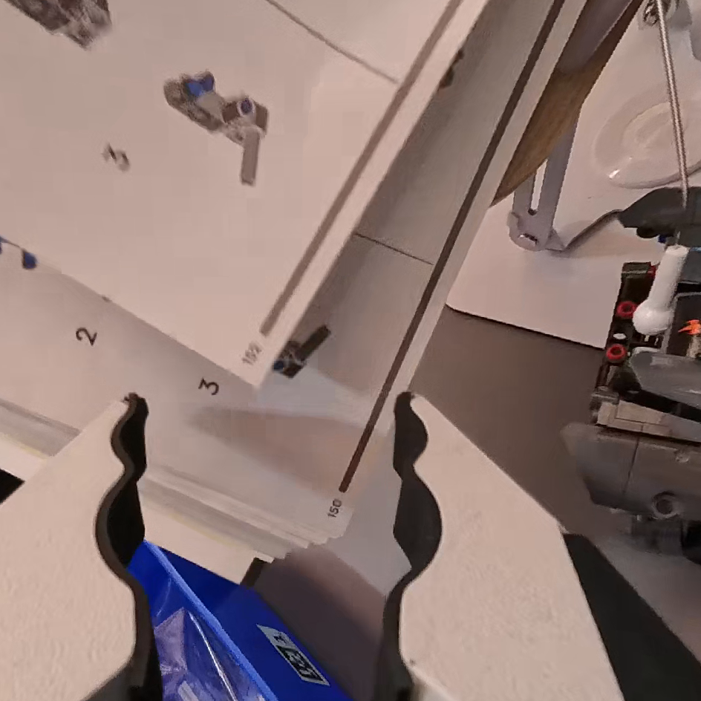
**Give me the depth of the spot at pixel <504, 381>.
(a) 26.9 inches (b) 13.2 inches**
b

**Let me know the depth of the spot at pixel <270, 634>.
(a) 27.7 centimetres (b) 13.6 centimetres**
a

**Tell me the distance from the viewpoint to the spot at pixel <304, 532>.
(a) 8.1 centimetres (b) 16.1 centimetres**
b

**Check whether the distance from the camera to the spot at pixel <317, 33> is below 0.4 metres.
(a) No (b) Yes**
b

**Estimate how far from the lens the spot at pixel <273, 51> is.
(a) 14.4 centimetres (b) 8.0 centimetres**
a

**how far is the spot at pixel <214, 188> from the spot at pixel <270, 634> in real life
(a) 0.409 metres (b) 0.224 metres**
b

